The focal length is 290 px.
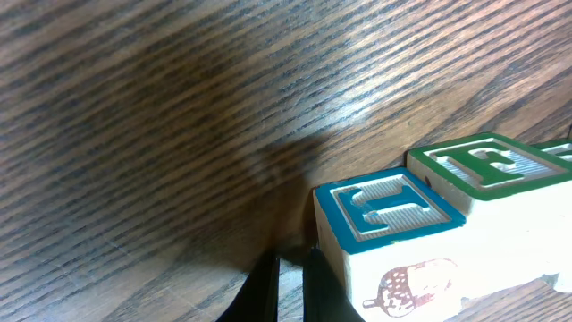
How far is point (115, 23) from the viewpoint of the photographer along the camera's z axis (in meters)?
0.061

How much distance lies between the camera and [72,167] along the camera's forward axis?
0.072 metres

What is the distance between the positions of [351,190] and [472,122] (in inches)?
1.72

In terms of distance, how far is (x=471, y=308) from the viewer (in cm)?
13.0

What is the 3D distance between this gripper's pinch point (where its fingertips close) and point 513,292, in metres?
0.113

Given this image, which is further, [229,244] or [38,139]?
[229,244]

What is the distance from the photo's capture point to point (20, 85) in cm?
6.3

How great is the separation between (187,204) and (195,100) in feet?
0.098

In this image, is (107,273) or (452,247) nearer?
(452,247)

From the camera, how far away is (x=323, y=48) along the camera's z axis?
71 millimetres

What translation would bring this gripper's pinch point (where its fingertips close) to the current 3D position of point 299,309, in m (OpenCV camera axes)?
(0.006, 0.022, 0.014)

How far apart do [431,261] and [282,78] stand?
5.6 centimetres

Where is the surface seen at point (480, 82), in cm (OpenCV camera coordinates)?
(5.6, -2.3, 8.3)

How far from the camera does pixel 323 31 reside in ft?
0.228

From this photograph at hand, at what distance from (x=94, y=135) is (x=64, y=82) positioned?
0.042 ft

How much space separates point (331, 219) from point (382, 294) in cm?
2.1

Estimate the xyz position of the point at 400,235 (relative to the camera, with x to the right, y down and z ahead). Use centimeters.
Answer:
(2.6, 1.7, 6.5)

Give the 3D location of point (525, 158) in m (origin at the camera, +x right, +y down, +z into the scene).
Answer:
(0.063, -0.001, 0.075)

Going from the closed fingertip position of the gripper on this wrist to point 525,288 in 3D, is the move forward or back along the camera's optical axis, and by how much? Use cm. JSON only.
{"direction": "forward", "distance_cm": 3.6}

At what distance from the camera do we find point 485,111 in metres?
0.087

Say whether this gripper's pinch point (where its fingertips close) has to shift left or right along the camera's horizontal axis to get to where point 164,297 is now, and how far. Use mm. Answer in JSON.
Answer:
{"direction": "left", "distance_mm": 39}

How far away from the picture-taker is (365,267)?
64 millimetres

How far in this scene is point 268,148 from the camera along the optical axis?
79 mm

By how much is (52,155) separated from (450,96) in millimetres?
106
